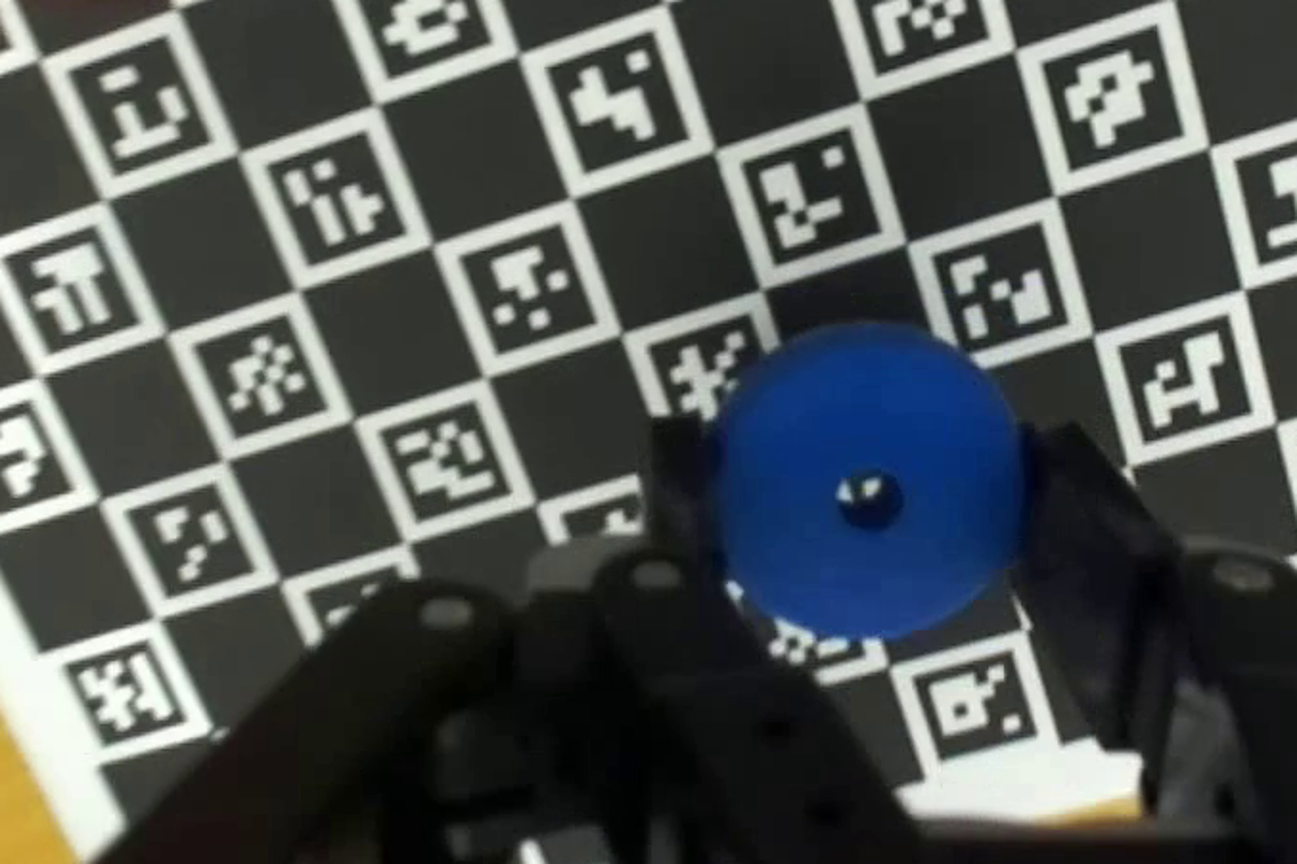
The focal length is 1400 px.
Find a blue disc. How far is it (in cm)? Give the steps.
Position in the image: (864, 493)
Edges: (867, 324), (867, 636)
Size in pixels = 636 − 324 = 312 px
True size ≈ 3.7 cm
Depth = focal length × true size / size in pixels = 1400 × 3.7 / 312 = 16.6 cm
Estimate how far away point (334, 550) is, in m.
0.204
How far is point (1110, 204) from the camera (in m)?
0.184
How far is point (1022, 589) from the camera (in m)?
0.166
